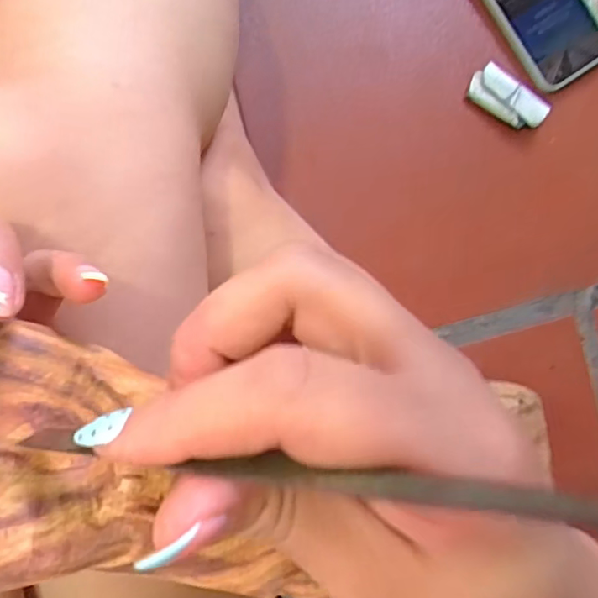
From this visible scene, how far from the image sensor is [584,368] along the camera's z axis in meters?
0.465

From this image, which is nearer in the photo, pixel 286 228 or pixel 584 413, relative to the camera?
pixel 286 228

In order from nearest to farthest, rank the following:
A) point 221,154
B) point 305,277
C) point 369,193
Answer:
point 305,277 → point 221,154 → point 369,193

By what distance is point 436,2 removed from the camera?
465 mm

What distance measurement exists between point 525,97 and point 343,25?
6.47 inches

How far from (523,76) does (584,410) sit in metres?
0.293

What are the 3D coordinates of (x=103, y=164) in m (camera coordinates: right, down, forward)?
(-0.072, -0.050, 0.200)

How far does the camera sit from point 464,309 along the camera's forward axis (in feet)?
1.490

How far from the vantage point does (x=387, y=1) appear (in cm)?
45.7

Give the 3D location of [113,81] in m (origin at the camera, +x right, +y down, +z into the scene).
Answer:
(-0.074, -0.087, 0.217)

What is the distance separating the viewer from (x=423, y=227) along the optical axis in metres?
0.450

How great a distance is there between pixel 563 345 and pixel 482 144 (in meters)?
0.185

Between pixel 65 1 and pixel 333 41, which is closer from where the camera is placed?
pixel 65 1

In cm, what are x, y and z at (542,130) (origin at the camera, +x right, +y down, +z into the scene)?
(21.1, -14.6, 46.7)

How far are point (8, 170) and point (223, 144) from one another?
154mm

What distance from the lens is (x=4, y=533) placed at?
128 mm

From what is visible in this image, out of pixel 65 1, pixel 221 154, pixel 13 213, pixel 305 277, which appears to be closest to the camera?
pixel 305 277

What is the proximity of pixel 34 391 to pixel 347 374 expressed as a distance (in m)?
0.090

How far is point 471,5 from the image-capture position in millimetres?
470

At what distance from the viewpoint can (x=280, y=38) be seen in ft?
1.446

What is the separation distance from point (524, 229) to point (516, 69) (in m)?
0.138

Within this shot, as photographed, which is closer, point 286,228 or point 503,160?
point 286,228

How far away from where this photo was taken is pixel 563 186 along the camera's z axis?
463 mm
